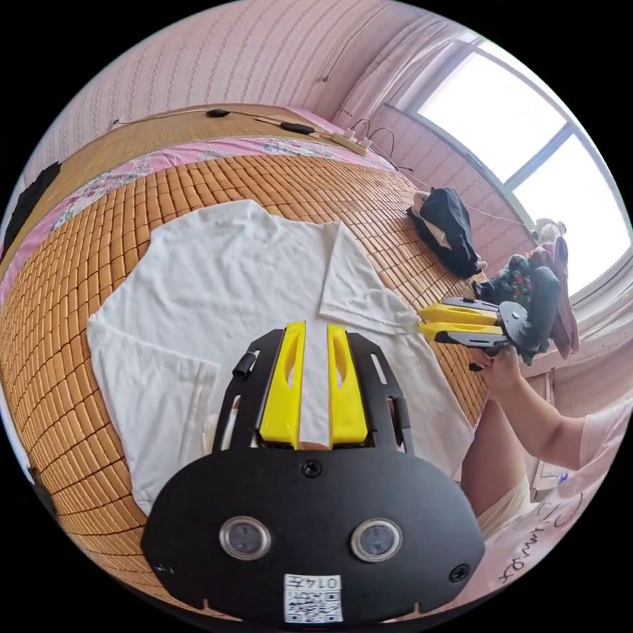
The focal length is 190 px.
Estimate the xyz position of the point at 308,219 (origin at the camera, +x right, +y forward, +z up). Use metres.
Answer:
(-0.022, 0.327, 0.200)

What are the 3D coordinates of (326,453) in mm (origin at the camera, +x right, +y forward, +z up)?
(2, 49, -41)

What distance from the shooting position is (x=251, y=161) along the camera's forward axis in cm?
34.9

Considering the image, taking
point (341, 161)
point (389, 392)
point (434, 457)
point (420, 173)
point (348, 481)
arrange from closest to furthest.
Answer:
point (348, 481)
point (389, 392)
point (434, 457)
point (341, 161)
point (420, 173)

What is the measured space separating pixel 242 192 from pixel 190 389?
352mm

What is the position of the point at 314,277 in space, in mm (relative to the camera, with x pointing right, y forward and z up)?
(-8, 276, 69)

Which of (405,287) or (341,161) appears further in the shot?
(341,161)

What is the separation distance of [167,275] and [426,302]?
477 millimetres

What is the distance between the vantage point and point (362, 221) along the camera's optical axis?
40.0 centimetres

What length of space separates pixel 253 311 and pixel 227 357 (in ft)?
0.214

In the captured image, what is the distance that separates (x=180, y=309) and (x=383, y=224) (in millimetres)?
483

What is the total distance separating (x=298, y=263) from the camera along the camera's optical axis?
0.903 feet

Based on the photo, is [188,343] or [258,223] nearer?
[188,343]

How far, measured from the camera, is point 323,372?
0.227m

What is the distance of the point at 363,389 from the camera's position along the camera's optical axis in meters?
0.077

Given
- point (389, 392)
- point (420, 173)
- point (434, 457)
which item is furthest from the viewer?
point (420, 173)

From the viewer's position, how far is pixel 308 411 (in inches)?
8.01

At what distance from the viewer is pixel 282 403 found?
0.230 ft

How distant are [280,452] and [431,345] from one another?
0.362 meters

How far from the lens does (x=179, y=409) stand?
0.494 feet

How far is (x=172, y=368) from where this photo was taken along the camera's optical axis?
0.163 meters

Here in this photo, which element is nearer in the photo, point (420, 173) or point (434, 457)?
point (434, 457)

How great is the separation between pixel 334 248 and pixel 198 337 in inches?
10.08
